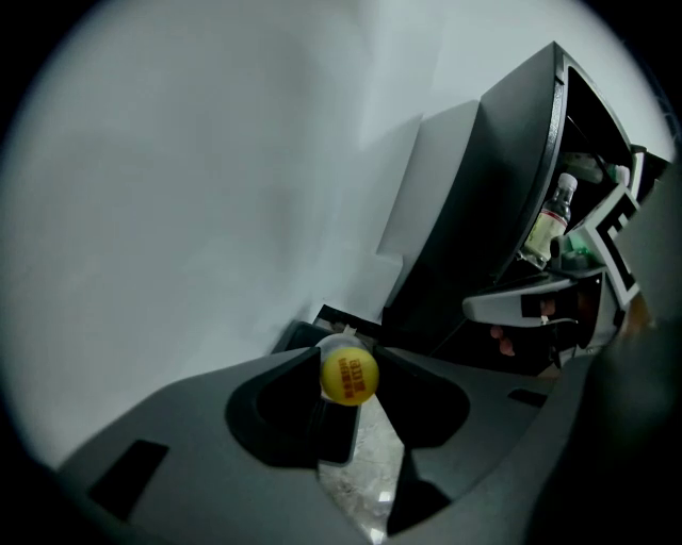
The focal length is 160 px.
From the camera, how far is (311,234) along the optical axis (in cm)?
34.5

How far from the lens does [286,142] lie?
157 millimetres

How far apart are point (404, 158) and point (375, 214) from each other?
189 millimetres

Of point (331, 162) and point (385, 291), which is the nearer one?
point (331, 162)

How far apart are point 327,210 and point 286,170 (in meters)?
0.203

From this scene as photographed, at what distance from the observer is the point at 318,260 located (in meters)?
0.452

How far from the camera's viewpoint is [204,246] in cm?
11.3

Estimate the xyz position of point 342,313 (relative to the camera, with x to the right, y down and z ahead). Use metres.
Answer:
(-0.005, 0.189, 0.694)

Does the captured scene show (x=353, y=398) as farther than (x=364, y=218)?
No

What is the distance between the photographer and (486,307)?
0.105 meters

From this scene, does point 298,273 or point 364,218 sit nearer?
point 298,273

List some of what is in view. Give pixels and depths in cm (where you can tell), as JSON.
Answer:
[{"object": "white cap", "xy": [568, 182]}, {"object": "yellow cap", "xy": [348, 375], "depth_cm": 7.3}, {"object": "dark open fridge", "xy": [501, 213]}]

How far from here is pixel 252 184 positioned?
142 mm

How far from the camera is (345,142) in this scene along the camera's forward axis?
1.028 ft

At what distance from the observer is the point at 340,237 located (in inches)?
21.45

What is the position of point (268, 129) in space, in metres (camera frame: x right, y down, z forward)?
(-0.077, -0.145, 0.124)

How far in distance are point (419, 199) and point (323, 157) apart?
14.95 inches

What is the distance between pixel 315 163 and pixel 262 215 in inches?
5.65
